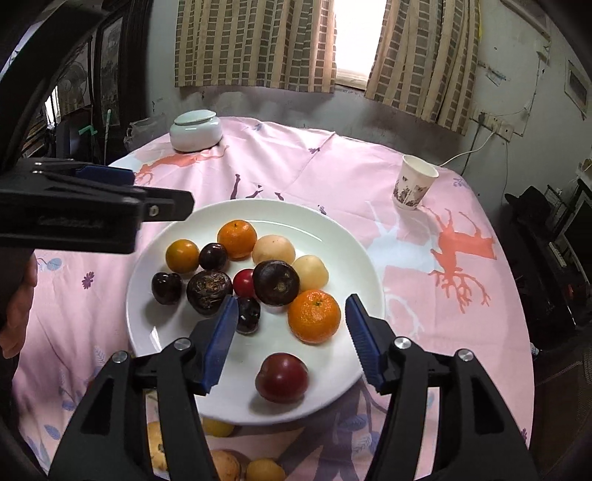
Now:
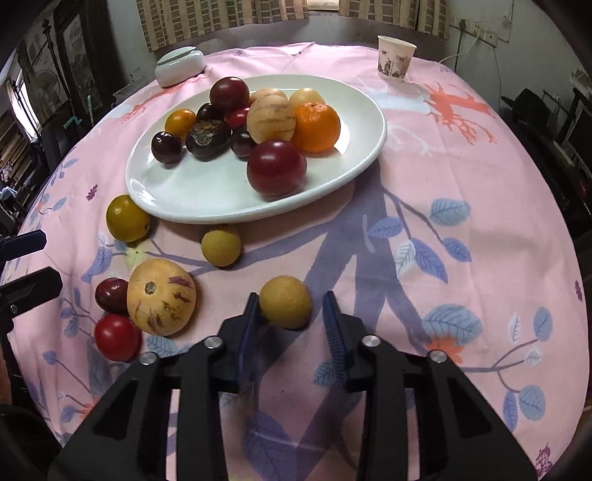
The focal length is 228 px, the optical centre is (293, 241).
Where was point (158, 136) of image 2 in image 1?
[159, 277]
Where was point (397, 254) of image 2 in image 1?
[355, 444]
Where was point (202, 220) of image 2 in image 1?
[207, 417]
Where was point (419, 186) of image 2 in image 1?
hidden
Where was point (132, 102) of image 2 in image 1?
[142, 157]
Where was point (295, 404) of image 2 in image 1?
out of view
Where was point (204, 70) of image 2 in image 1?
[219, 143]
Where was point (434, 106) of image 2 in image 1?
[439, 258]
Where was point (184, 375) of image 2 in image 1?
on the gripper
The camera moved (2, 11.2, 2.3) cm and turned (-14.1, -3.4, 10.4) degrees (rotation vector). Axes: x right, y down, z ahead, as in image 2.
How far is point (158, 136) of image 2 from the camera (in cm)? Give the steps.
Same point in image 1: (159, 277)
Lens distortion: too large to triangulate
Depth ≈ 17.7 cm
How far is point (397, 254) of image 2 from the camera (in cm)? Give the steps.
Same point in image 1: (355, 444)
Lens distortion: too large to triangulate
Depth ≈ 13.5 cm
